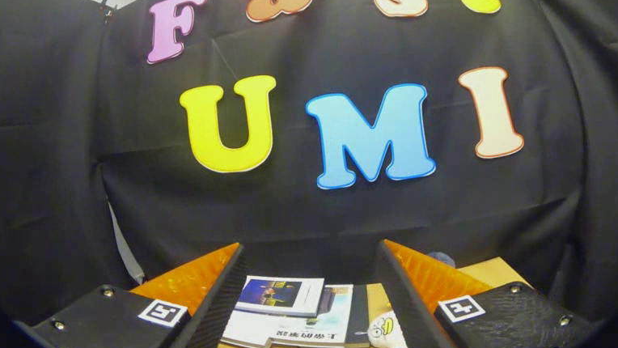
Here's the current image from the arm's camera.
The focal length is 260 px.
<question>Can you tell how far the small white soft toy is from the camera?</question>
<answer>Roughly 44.0 centimeters</answer>
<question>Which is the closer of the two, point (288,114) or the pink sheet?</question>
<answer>I don't see the pink sheet anywhere in the frame.</answer>
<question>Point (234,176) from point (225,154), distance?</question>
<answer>Roughly 8.3 centimeters</answer>
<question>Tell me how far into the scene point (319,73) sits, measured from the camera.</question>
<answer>Roughly 74.2 centimeters</answer>
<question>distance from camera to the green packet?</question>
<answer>I can't see the green packet here.</answer>
